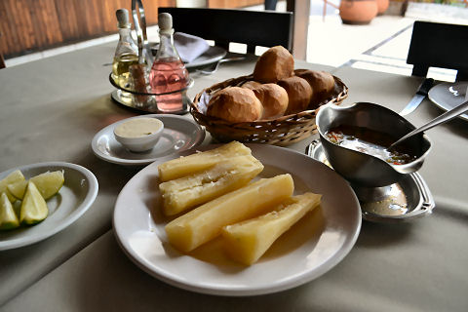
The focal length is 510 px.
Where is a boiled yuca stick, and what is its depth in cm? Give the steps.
Location: (227, 212)
Endpoints: (169, 240), (292, 180)
Span in pixels = sqrt((292 - 169)^2 + (240 - 180)^2) = 137 px
Actual span ≈ 12.7 cm
Depth = focal length * actual span / span in pixels = 510 * 12.7 / 137 = 47.3 cm
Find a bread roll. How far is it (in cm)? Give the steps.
Location: (235, 105)
Endpoints: (208, 103), (262, 106)
Span in pixels = sqrt((262 - 208)^2 + (106 - 103)^2) = 54 px
Actual span ≈ 6.5 cm
Depth = focal length * actual span / span in pixels = 510 * 6.5 / 54 = 61.4 cm
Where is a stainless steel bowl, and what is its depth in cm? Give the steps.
Location: (366, 162)
Endpoints: (316, 121), (421, 165)
Span in pixels = sqrt((421 - 316)^2 + (165 - 121)^2) = 114 px
Actual span ≈ 11.9 cm
Depth = focal length * actual span / span in pixels = 510 * 11.9 / 114 = 53.2 cm
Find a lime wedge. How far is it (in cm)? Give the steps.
Location: (42, 184)
Endpoints: (8, 190), (63, 179)
Span in pixels = sqrt((63 - 8)^2 + (190 - 179)^2) = 56 px
Actual span ≈ 5.8 cm
Depth = focal length * actual span / span in pixels = 510 * 5.8 / 56 = 52.8 cm
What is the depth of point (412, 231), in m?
0.497
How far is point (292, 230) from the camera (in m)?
0.486
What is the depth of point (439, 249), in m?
0.478
